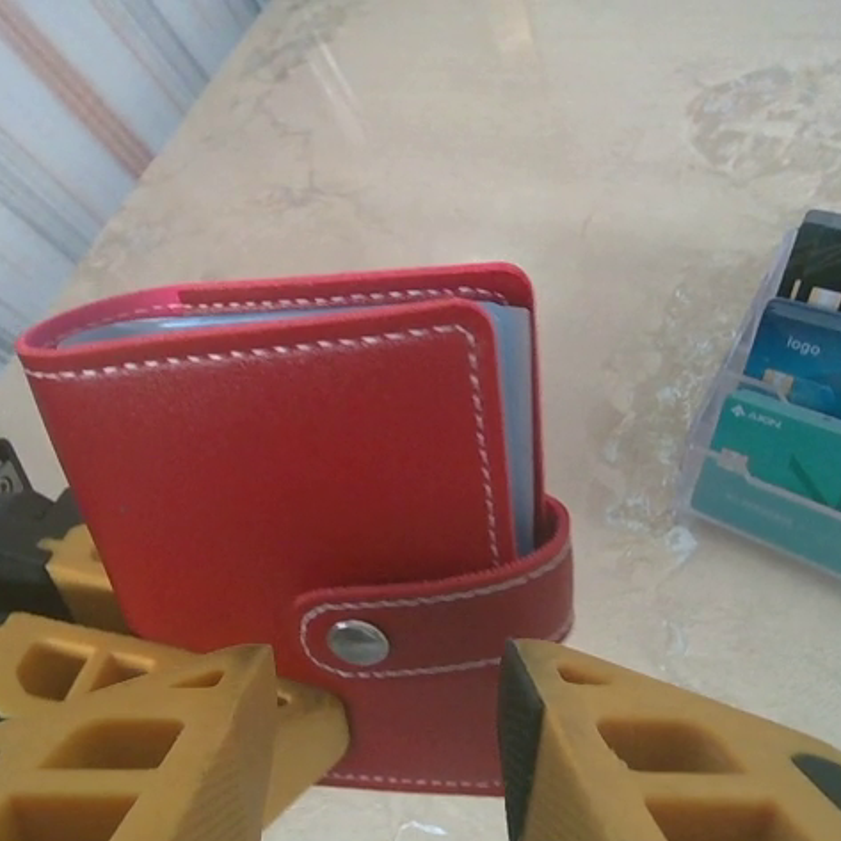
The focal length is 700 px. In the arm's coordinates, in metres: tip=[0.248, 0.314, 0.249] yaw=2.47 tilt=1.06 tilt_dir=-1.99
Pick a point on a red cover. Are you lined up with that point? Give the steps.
Red cover: at (281, 479)
Spot straight below the gripper: (463, 708)
Gap right in the image ≈ -0.013 m
Gap up in the image ≈ 0.026 m
Image right, in the arm's axes = (cos(yaw), sin(yaw)) = (cos(2.47), sin(2.47)) = (-0.783, 0.622)
Image up, in the arm's axes = (-sin(yaw), cos(yaw)) = (-0.622, -0.783)
Move = gap right · image right + gap up · image up = -0.013 · (-0.783, 0.622) + 0.026 · (-0.622, -0.783) = (-0.006, -0.028) m
Target = tip + move = (0.248, 0.314) + (-0.006, -0.028) = (0.242, 0.286) m
Length of the move = √((-0.006)² + (-0.028)²) = 0.029 m
Lined up (within 0.02 m)? 0.029 ≥ 0.02, so no
